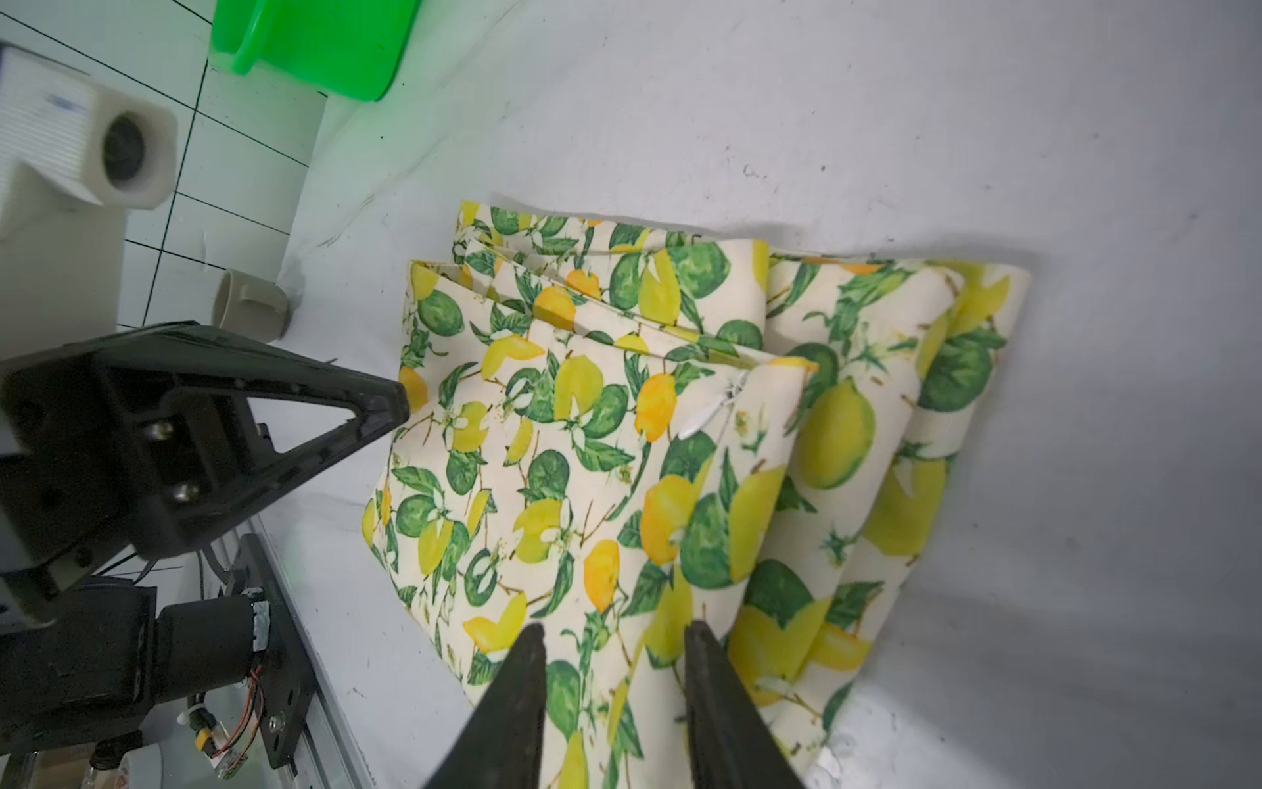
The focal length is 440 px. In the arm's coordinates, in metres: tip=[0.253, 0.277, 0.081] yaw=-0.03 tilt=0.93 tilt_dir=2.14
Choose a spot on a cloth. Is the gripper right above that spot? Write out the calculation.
Cloth: at (681, 436)
Where the gripper would land: (673, 618)
Gap right in the image: about -0.001 m
Gap up in the image: about 0.046 m
Image right, in the arm's axes = (cos(yaw), sin(yaw)) = (cos(-0.03), sin(-0.03)) = (1.000, -0.030)
Image up, in the arm's axes = (-sin(yaw), cos(yaw)) = (0.030, 1.000)
Move = gap right * image right + gap up * image up = -0.001 * (1.000, -0.030) + 0.046 * (0.030, 1.000) = (0.000, 0.046) m
New position = tip + move = (0.253, 0.277) + (0.000, 0.046) = (0.253, 0.323) m
Distance to move = sqrt(0.000^2 + 0.046^2) = 0.046 m
Lined up (within 0.02 m)? 0.046 >= 0.02, so no
